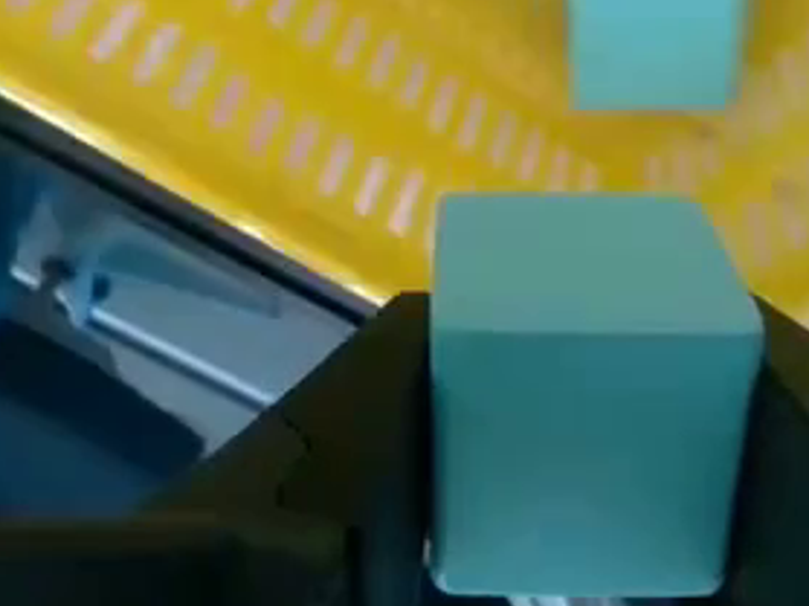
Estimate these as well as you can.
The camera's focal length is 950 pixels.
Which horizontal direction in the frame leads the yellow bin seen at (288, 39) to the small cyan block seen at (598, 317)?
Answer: right
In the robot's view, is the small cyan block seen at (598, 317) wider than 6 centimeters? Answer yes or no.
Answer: No
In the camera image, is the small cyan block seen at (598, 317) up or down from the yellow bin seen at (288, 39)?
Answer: down
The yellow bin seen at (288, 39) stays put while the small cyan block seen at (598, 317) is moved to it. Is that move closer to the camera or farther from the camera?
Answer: farther
